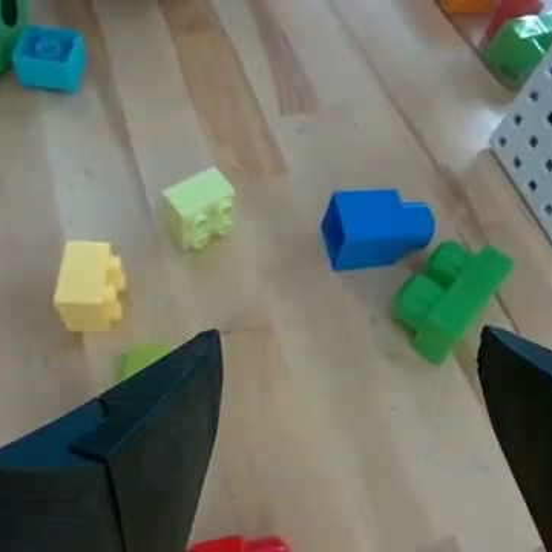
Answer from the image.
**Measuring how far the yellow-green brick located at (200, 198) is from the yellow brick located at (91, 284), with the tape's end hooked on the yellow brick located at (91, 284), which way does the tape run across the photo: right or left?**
right

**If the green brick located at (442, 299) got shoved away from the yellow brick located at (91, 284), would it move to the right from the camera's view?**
yes

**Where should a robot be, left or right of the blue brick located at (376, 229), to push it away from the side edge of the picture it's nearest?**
right

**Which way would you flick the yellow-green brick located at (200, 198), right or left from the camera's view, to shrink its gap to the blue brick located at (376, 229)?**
right

